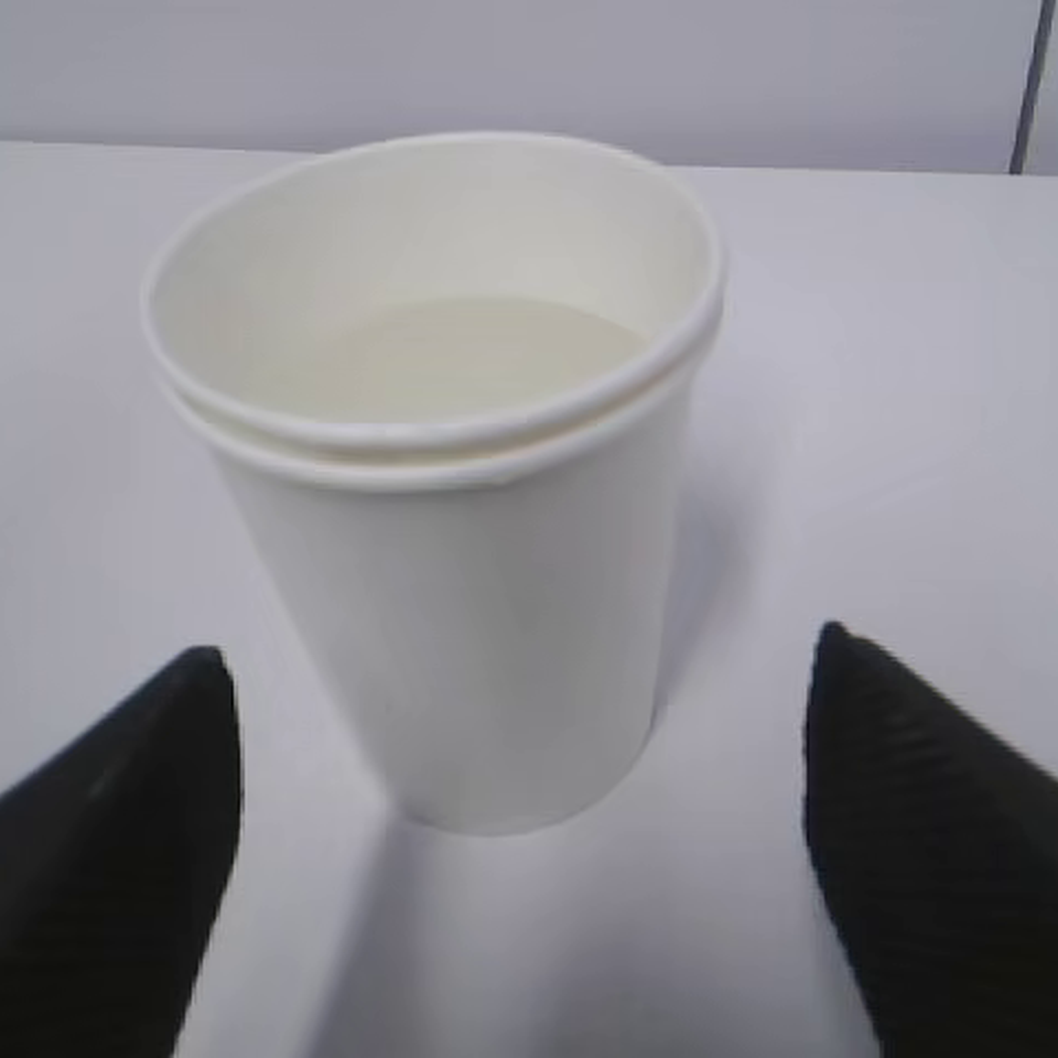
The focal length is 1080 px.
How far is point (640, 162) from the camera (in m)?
0.151
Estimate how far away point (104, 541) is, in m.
0.243
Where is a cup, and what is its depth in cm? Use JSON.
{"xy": [486, 483], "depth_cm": 12.0}
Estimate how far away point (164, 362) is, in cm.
12.5
